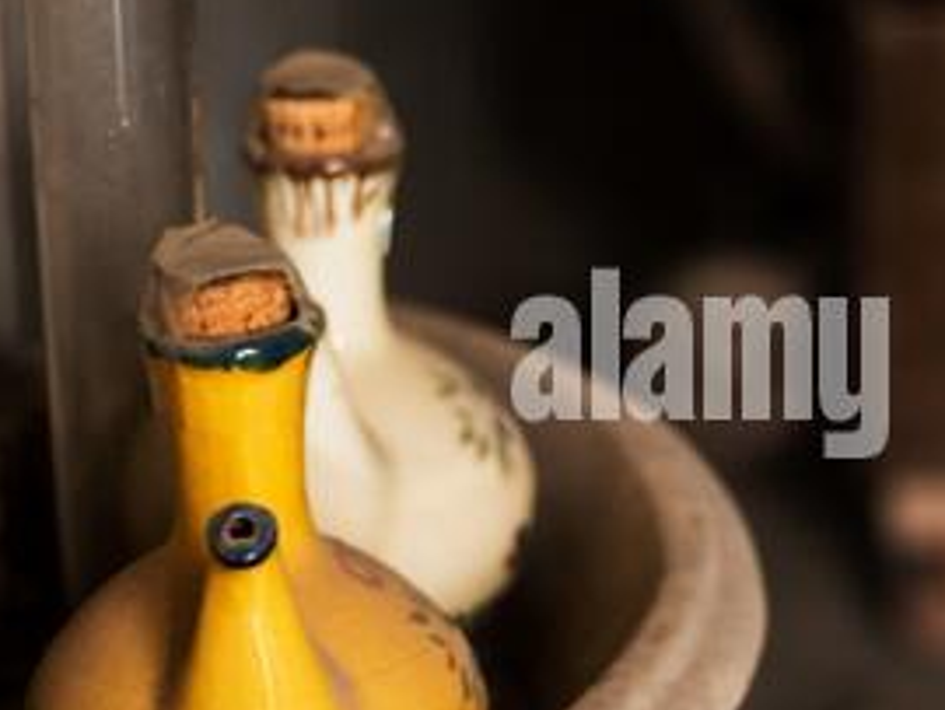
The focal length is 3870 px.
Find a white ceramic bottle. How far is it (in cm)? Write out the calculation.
Position in the image: (365, 368)
Opposite edges: (288, 61), (463, 613)
Apparent span = sqrt((463 - 288)**2 + (613 - 61)**2) = 579 px
True span ~ 19.8 cm
Depth = focal length * true span / apparent span = 3870 * 19.8 / 579 = 132.3 cm
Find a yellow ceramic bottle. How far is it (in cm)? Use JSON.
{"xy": [253, 589], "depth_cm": 115.3}
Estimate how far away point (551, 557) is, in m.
1.395
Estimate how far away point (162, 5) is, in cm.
126.5
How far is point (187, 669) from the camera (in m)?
1.168
